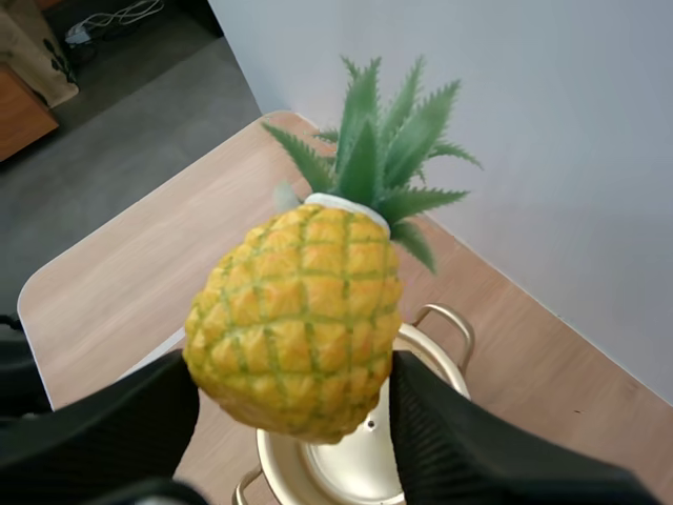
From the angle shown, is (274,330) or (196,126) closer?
(274,330)

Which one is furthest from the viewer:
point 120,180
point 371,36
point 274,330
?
point 120,180

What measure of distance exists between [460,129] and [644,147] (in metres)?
0.136

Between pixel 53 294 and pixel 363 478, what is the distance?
438 millimetres

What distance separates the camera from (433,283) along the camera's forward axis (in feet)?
1.409

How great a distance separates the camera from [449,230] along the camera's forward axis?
456mm

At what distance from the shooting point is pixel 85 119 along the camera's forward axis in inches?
79.97

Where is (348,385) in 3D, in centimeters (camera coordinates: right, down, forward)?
(0.2, 3.0, 9.5)

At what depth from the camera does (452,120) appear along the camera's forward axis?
1.058ft

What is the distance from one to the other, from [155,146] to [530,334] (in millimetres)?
1852

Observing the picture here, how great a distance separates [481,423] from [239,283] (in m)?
0.060

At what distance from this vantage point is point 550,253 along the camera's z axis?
13.11 inches

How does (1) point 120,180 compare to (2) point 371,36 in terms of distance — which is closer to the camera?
(2) point 371,36

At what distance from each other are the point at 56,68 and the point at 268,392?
2597 millimetres

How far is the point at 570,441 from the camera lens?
33.7cm

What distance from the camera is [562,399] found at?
35.3cm

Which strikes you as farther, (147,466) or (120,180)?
(120,180)

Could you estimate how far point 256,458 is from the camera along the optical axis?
1.228 ft

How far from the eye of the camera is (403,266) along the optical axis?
1.459 ft

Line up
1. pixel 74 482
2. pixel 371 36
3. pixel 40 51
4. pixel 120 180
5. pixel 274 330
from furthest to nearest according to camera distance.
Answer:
pixel 40 51
pixel 120 180
pixel 371 36
pixel 274 330
pixel 74 482

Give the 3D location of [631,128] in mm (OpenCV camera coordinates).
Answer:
(151, -66, 208)

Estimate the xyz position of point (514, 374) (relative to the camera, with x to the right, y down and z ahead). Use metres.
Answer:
(0.161, 0.107, 0.371)

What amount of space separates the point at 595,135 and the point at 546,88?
1.51 inches
